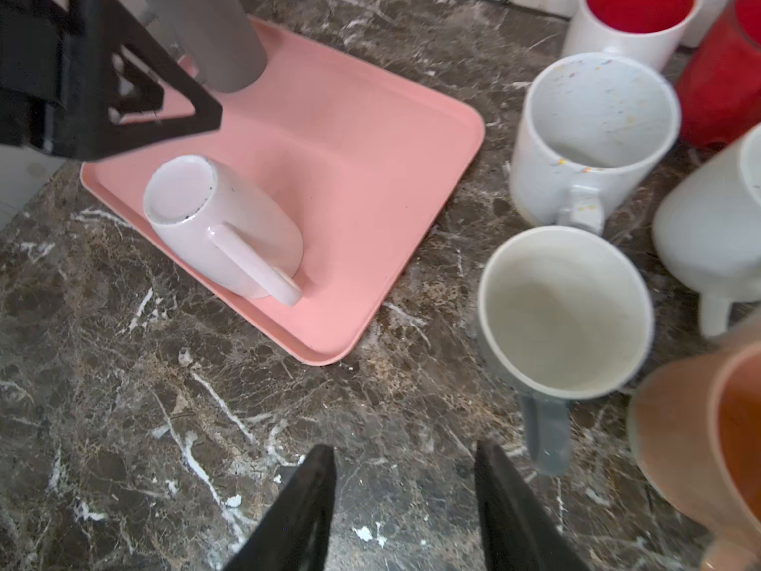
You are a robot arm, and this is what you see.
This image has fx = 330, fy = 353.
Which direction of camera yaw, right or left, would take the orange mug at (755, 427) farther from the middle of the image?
left
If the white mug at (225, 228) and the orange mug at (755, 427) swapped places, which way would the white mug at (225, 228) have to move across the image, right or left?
right
